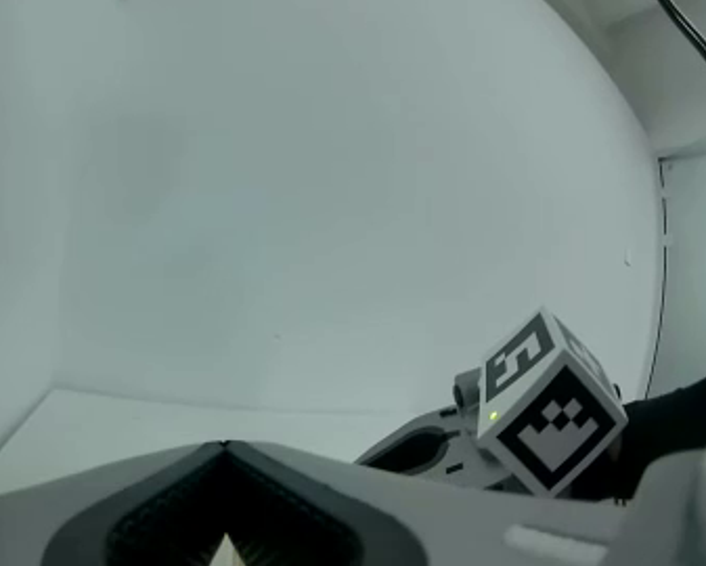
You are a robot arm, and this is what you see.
distance the surface at (221, 179) to the surface at (422, 248): 47.3 cm
distance camera to the surface at (344, 395): 68.6 cm
the surface at (285, 53) distance from viewpoint: 60.0 cm
farther target (the surface at (9, 93), the surface at (221, 179)): the surface at (221, 179)
distance from camera to the surface at (298, 334): 62.4 cm
